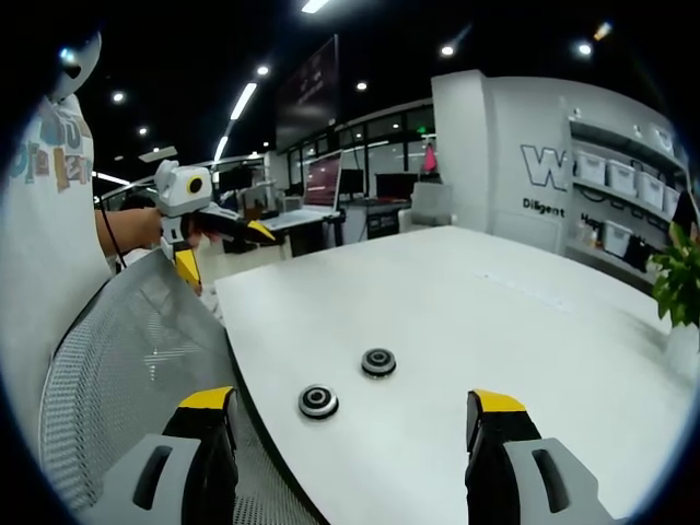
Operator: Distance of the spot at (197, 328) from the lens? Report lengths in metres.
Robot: 0.317 m
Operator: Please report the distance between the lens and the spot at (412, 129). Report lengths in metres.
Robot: 2.919 m
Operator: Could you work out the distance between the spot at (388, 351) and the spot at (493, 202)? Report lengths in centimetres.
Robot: 242.9 cm
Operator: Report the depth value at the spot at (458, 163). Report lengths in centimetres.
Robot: 207.9 cm
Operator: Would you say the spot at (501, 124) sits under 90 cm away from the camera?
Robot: no
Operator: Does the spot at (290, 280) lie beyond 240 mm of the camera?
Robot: yes
